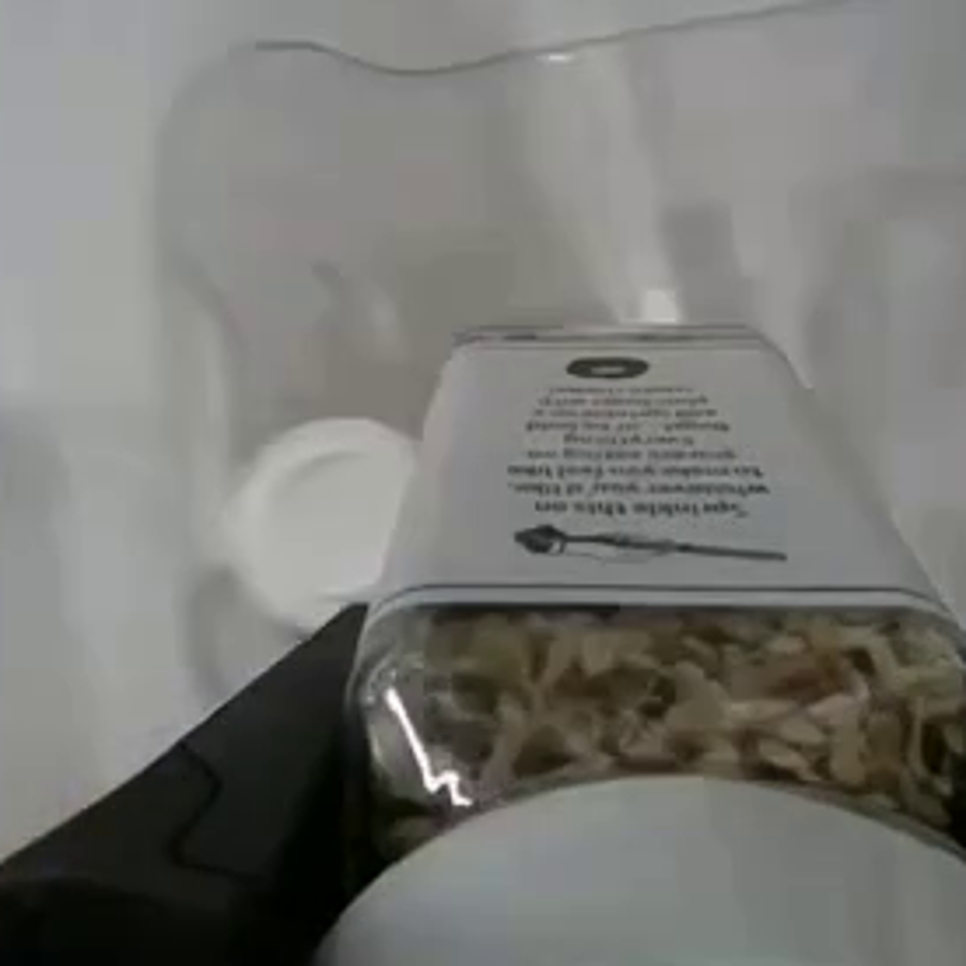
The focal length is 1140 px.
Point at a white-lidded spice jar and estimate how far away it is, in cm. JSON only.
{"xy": [659, 610], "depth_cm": 7.5}
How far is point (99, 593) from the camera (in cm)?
34.7
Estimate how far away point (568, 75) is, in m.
0.37
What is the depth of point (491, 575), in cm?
8.0
